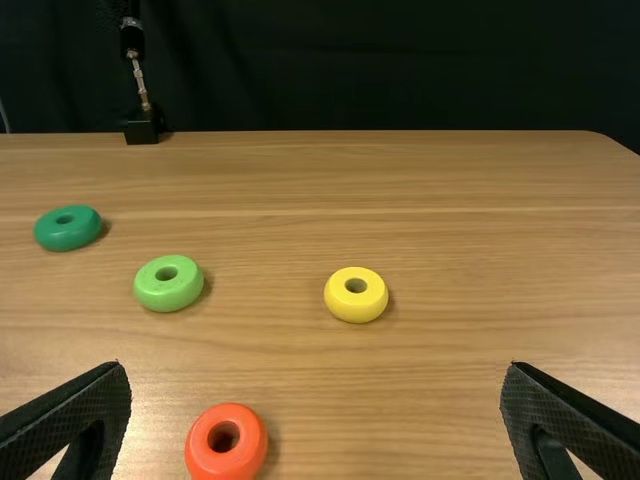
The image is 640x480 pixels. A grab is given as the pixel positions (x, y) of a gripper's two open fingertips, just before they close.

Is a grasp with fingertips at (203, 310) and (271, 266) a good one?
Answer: No

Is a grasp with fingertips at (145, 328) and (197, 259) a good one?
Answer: Yes

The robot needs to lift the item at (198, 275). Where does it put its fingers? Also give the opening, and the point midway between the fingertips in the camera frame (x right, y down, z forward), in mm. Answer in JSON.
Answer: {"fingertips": [[123, 304], [215, 276]], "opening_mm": 74, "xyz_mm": [-115, 39, 315]}

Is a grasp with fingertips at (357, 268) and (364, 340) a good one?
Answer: Yes

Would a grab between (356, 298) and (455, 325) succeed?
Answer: No

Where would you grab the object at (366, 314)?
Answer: [[312, 295], [399, 305]]

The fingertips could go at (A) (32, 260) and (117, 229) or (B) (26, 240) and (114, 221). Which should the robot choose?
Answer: B

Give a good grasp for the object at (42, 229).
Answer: [[26, 248], [112, 219]]

